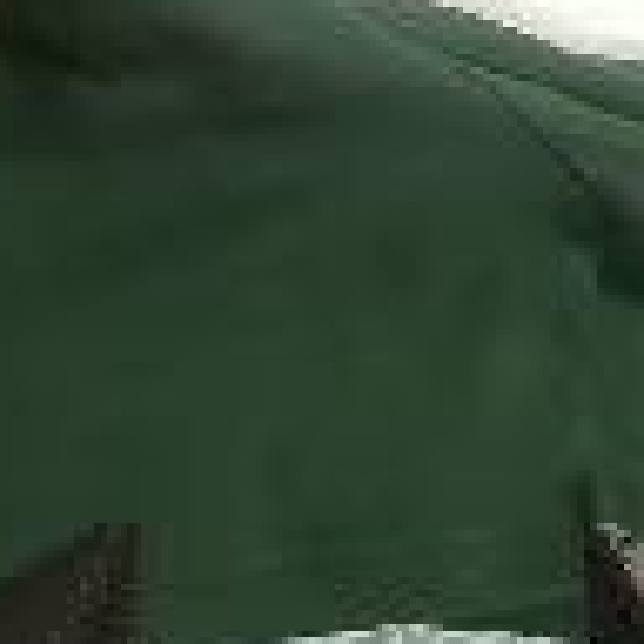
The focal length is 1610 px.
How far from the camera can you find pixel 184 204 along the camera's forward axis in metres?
0.368

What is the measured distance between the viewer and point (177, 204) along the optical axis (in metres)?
0.368

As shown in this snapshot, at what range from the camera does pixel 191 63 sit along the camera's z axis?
371mm

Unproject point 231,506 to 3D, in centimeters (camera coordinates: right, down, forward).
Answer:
(-2.0, 4.2, 36.3)

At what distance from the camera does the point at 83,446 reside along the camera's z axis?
1.152 feet

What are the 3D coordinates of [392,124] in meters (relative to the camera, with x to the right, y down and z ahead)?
(0.017, -0.048, 0.392)

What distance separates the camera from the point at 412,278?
1.298ft

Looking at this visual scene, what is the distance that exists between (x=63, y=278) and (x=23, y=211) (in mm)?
17

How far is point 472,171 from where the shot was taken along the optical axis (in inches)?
15.86

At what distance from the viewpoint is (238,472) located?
36.6 cm

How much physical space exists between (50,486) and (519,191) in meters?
0.144

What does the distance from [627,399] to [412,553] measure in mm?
82

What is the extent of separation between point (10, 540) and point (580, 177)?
17.6 centimetres

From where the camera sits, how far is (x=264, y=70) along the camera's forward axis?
37.7 cm

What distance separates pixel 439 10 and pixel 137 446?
14.2cm

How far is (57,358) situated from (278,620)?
7.7 centimetres

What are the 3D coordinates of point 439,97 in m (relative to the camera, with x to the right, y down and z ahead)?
(0.029, -0.056, 0.399)

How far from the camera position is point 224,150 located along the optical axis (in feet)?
1.224
